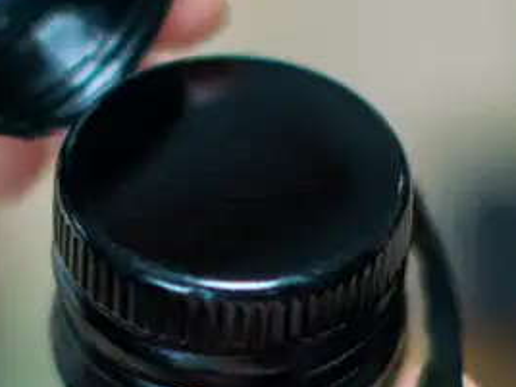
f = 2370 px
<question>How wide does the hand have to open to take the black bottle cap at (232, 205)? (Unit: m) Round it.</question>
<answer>0.03</answer>
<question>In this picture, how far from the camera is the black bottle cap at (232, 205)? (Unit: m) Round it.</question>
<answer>0.21</answer>
